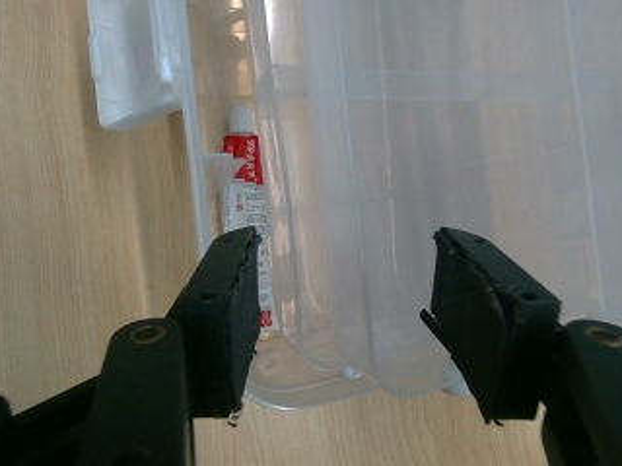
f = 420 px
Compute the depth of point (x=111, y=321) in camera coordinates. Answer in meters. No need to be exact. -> 0.23
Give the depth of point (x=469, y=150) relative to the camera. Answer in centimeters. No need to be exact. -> 27
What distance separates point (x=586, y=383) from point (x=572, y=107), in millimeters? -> 306
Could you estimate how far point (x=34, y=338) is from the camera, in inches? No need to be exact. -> 8
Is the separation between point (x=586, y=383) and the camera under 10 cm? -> yes
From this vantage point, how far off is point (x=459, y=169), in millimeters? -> 262
